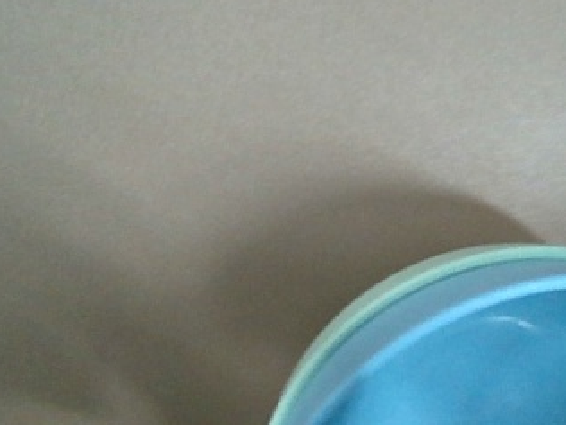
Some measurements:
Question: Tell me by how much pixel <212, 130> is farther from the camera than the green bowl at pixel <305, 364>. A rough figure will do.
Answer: Along the depth axis, pixel <212, 130> lies beyond the green bowl at pixel <305, 364> by 4 centimeters.

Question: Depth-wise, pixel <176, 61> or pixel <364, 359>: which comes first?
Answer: In this photo, of pixel <176, 61> and pixel <364, 359>, the one closer to the camera is pixel <364, 359>.

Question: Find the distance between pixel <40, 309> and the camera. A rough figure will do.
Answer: The depth of pixel <40, 309> is 21 centimeters.

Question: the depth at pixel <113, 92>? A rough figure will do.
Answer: The distance from the camera to pixel <113, 92> is 20 centimeters.

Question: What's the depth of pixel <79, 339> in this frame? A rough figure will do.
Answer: In camera coordinates, pixel <79, 339> has a depth of 21 centimeters.

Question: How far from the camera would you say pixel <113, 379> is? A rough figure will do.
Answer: Looking through the camera, pixel <113, 379> is about 21 centimeters away.

